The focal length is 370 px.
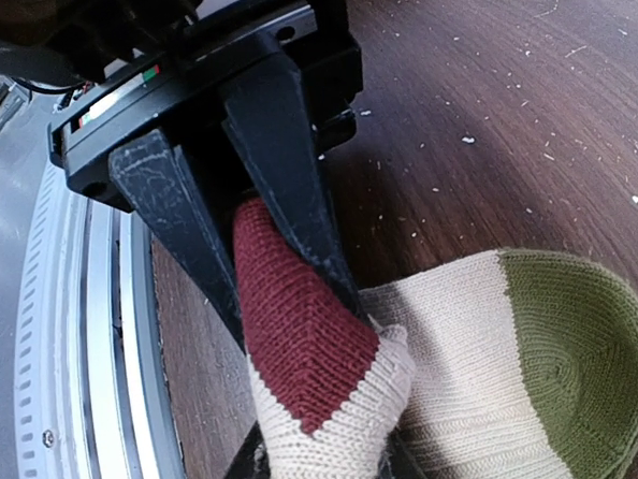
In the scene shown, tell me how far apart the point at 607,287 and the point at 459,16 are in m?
0.172

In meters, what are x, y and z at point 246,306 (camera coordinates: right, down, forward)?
(-0.017, 0.015, 0.081)

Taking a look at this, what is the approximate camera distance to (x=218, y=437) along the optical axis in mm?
118

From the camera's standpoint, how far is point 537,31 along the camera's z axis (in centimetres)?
15.0

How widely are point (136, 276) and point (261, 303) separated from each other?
0.123 metres

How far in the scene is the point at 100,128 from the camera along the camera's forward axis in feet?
0.277

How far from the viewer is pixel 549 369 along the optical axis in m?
0.084

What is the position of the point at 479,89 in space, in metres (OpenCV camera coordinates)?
(0.073, -0.068, 0.146)

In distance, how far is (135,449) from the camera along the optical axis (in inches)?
5.03

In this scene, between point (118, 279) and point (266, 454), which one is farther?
point (118, 279)

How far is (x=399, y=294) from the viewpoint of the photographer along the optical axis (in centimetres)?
10.9

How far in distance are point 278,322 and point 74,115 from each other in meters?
0.085

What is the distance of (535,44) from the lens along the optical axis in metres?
0.147

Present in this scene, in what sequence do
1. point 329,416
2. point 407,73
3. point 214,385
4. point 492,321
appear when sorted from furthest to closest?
point 407,73
point 214,385
point 492,321
point 329,416

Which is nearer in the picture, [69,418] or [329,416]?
[329,416]

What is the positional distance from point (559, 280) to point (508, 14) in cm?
16.4

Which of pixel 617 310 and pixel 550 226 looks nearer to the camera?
pixel 617 310

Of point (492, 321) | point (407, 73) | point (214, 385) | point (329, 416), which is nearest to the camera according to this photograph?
point (329, 416)

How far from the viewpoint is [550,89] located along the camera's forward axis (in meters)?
0.132

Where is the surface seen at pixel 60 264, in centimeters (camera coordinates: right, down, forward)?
(-17.1, 1.7, 20.0)

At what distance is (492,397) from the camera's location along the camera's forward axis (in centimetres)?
8.5

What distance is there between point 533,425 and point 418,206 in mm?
85

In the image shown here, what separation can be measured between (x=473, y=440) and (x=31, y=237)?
321 mm
